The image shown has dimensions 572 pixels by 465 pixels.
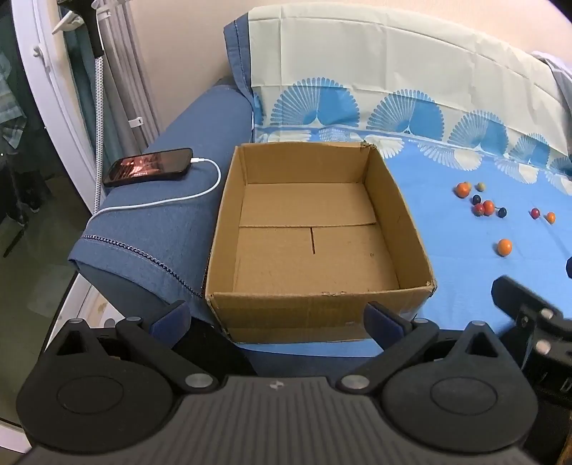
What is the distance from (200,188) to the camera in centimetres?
40.8

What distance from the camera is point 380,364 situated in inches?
2.60

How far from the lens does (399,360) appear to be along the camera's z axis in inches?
2.64

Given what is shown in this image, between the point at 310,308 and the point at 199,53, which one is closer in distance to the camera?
the point at 310,308

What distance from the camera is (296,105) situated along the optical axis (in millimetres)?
733

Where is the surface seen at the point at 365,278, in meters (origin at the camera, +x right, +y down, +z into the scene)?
(0.142, 0.065, 0.417)

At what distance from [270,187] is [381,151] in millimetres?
364

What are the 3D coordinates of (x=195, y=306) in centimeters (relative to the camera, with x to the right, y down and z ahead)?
(-11.8, 9.5, 35.5)

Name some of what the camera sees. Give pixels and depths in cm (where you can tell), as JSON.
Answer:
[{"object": "phone", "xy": [148, 166], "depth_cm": 40.5}, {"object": "empty brown cardboard box", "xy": [408, 223], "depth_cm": 36.4}, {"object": "white charging cable", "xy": [179, 199]}, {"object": "lone orange fruit", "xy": [504, 247], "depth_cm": 42.8}]

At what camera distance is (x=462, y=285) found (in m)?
0.41

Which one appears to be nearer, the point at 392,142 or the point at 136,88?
the point at 392,142

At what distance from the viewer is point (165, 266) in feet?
1.07

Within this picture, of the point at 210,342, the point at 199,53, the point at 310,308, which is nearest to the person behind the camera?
the point at 310,308

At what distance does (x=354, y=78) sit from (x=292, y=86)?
186mm

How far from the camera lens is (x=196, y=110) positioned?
1.976 feet

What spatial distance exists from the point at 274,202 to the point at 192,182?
0.19 m

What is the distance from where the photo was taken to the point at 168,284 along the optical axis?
0.32m

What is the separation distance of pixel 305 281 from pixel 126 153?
0.82 m
